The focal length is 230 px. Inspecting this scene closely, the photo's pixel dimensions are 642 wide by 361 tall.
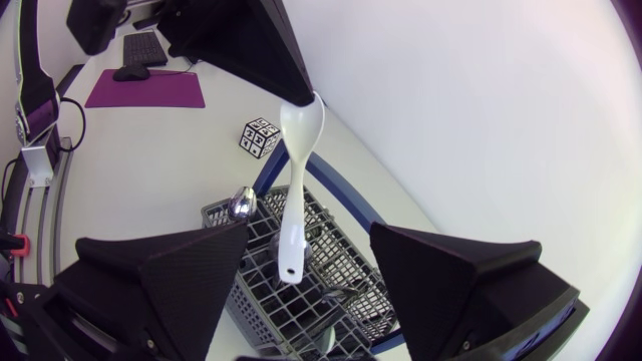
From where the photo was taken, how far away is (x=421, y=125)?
67.7 centimetres

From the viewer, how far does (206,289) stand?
6.0cm

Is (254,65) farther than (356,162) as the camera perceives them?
No

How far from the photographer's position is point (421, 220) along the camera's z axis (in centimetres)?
62.7

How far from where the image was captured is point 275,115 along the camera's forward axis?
0.69 m

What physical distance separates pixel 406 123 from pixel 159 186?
0.72 meters

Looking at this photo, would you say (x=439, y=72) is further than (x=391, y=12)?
No

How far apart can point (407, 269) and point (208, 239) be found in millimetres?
69

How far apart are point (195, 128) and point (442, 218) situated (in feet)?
2.46

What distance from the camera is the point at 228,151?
1.547 feet

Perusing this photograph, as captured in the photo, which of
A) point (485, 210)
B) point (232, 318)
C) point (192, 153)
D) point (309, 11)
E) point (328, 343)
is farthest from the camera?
point (309, 11)

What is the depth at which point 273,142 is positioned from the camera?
0.52 m

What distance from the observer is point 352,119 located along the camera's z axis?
2.895 feet

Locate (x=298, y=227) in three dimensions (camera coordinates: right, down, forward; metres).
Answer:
(-0.007, 0.033, 0.125)

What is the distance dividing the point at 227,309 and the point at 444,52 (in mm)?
847

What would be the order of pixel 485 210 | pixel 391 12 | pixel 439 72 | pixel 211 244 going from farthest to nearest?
pixel 391 12 → pixel 439 72 → pixel 485 210 → pixel 211 244

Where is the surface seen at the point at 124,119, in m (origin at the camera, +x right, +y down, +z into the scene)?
(-0.421, -0.111, 0.377)

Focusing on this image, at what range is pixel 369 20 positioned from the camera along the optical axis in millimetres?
770

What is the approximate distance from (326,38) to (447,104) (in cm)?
64.9

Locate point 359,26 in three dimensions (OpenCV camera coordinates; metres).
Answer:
(0.201, -0.599, 0.810)

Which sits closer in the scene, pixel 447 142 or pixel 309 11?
pixel 447 142

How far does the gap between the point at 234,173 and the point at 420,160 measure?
57.1cm

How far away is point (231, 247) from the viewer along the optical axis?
3.17 inches
